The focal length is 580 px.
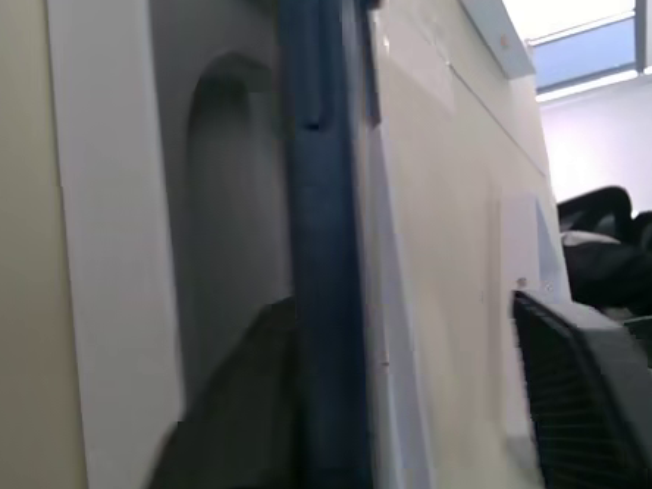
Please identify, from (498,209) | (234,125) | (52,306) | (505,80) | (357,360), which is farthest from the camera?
(505,80)

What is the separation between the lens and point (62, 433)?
3.51 inches

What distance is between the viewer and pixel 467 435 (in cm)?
26.1

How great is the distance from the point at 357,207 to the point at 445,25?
317mm

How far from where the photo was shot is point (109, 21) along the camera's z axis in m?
0.105

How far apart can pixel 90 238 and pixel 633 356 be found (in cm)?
8.5

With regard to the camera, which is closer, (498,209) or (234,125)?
(234,125)

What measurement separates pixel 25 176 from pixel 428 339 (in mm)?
175

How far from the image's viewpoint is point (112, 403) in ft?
0.312

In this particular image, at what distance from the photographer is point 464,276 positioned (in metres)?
0.300

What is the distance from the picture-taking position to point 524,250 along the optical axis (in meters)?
0.367

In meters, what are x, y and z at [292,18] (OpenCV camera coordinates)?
(-0.004, -0.027, 0.070)

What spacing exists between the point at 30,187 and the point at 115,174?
0.046 ft

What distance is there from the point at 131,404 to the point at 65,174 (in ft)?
0.131

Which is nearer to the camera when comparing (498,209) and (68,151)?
(68,151)

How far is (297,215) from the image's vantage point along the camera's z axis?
0.068m

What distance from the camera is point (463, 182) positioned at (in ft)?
1.065

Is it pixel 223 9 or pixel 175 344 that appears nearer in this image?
pixel 175 344

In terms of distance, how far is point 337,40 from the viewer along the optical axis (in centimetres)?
6.9

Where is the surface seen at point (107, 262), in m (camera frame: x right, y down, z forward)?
(-0.036, 0.003, 0.099)

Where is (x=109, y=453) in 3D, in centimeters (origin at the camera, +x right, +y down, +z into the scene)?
(-3.5, 3.4, 9.4)

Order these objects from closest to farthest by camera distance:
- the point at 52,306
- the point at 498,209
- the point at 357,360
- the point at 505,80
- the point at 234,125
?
the point at 357,360 < the point at 52,306 < the point at 234,125 < the point at 498,209 < the point at 505,80
